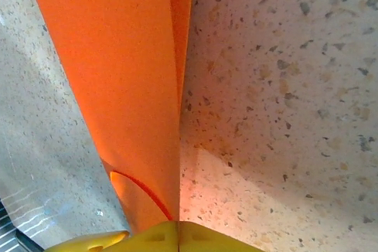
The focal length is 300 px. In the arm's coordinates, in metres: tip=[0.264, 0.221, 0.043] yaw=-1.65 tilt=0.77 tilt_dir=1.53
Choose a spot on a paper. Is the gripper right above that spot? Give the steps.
Paper: pixel (120, 52)
Going straight down, the gripper lands at: (242, 185)
Error right in the image ≈ -0.049 m
Error up in the image ≈ 0.045 m
Image right, in the arm's axes = (cos(yaw), sin(yaw)) = (cos(-1.65), sin(-1.65)) = (-0.079, -0.997)
Image up, in the arm's axes = (-sin(yaw), cos(yaw)) = (0.997, -0.079)
Move = error right × image right + error up × image up = -0.049 × (-0.079, -0.997) + 0.045 × (0.997, -0.079) = (0.049, 0.045) m
Target = tip + move = (0.264, 0.221) + (0.049, 0.045) = (0.313, 0.266) m
Length of the move = √(0.049² + 0.045²) = 0.067 m
Lined up (within 0.02 m)? 0.067 ≥ 0.02, so no
